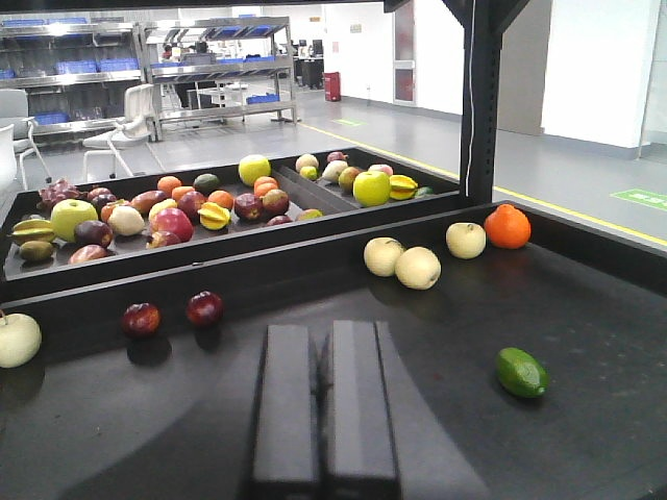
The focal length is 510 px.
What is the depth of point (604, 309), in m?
0.866
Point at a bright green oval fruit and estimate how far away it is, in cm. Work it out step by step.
Location: (522, 375)
Endpoints: (498, 354), (542, 393)
Size in the image = √((542 - 498)² + (393 - 354)²) = 59 px
True size ≈ 7.2 cm
Depth = focal length × true size / size in the image = 510 × 7.2 / 59 = 62.2 cm
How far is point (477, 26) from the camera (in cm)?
109.1
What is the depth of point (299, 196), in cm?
152.0
